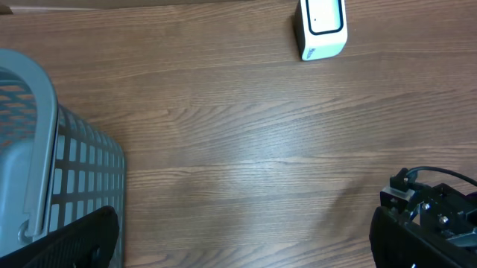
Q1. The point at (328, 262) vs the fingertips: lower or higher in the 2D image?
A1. Lower

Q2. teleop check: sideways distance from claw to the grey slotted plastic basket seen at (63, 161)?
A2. 18.9 centimetres left

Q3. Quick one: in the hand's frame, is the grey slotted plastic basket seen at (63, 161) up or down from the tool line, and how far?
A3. 6.8 centimetres down

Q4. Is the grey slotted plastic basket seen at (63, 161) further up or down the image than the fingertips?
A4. Up

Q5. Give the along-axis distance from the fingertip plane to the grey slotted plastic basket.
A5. Around 14.8 centimetres

